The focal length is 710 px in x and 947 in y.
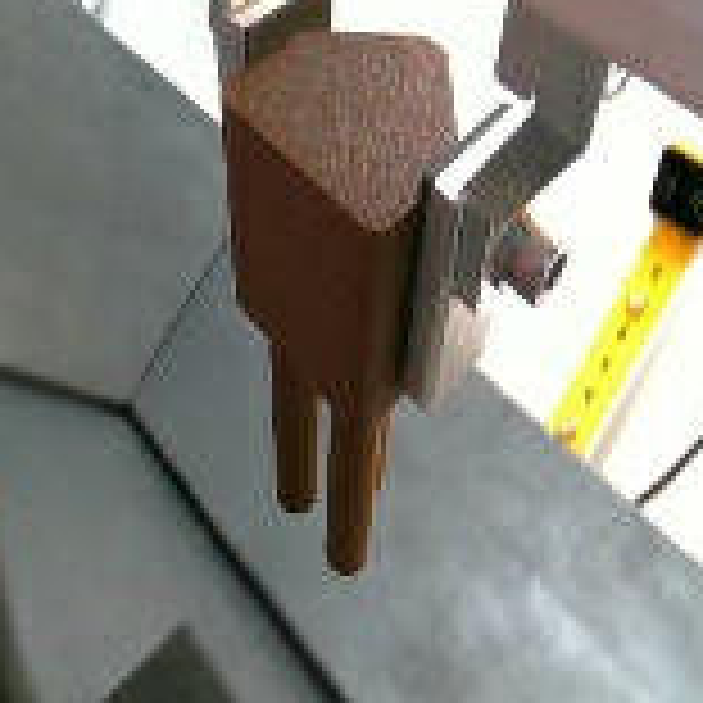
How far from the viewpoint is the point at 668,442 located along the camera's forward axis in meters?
0.529

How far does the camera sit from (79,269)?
452mm

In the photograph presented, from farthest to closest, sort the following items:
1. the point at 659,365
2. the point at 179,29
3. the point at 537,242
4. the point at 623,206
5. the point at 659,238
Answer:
the point at 179,29
the point at 623,206
the point at 659,365
the point at 659,238
the point at 537,242

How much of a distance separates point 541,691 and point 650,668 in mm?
59

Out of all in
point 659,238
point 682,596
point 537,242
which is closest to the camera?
point 537,242

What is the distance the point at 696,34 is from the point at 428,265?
1.96 inches

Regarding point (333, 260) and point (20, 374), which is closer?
point (333, 260)

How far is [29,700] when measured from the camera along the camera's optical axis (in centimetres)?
15.1

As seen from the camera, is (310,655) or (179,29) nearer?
(310,655)

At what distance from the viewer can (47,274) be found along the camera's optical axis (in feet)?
1.413

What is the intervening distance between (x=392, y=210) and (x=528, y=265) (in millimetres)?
21

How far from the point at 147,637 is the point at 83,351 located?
187 mm

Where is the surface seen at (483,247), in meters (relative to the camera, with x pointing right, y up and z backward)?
(0.019, 0.011, -0.106)

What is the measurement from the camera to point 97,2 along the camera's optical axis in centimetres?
99.6

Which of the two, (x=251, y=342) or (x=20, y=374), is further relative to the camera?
(x=251, y=342)

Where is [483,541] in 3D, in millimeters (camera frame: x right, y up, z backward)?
(76, -83, -412)

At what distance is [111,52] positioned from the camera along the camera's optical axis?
505 mm

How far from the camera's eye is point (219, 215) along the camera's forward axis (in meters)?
0.582

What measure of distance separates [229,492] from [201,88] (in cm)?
53.2

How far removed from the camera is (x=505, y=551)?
40.9 centimetres

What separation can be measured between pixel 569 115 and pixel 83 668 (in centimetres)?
24.0

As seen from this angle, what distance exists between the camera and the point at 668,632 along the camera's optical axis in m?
0.381

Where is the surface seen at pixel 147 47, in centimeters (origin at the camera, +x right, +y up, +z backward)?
(-26.9, 29.9, -93.9)
